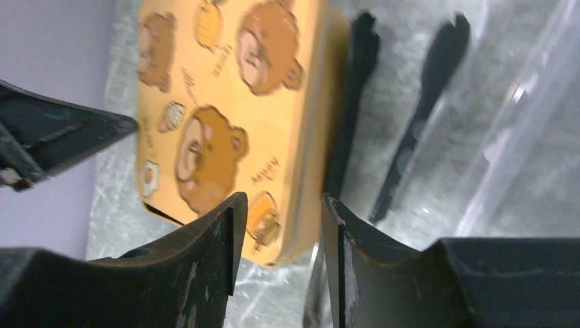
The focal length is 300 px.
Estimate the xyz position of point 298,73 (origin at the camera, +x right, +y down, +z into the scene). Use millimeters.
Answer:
(2, -50, 166)

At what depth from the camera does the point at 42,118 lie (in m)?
0.22

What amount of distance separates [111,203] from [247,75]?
0.39 meters

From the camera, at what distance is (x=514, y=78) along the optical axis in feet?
0.53

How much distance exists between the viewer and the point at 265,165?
18.3 cm

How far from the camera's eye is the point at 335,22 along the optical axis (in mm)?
174

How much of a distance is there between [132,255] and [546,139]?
0.20m

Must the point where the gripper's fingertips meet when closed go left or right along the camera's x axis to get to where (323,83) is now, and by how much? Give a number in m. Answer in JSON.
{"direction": "right", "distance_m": 0.023}

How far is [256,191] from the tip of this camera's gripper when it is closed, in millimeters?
43

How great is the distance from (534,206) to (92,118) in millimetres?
315

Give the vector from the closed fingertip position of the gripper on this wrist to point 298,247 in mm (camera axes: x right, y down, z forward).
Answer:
(8, 38, 50)

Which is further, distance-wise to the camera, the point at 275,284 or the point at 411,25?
the point at 275,284

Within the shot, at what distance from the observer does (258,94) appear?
0.603 ft

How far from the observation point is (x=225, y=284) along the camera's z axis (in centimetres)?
10.5

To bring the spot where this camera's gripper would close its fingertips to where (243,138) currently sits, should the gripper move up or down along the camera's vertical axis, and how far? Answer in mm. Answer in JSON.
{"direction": "up", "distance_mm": 34}

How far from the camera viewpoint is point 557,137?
153 millimetres

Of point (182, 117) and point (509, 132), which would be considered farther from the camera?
point (182, 117)

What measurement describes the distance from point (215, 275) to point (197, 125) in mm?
150

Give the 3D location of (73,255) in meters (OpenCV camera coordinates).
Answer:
(-0.401, 0.169, 0.531)

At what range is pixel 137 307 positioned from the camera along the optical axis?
0.176 feet

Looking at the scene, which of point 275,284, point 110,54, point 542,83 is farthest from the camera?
point 110,54

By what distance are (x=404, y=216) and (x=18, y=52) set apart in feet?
1.63

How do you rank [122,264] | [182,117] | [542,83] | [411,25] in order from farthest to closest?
[182,117], [411,25], [542,83], [122,264]

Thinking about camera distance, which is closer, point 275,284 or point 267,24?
point 267,24

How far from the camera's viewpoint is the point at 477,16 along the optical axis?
0.560 feet

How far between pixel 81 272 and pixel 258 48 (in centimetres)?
16.6

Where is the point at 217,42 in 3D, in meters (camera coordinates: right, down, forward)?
(-0.054, -0.083, 0.203)
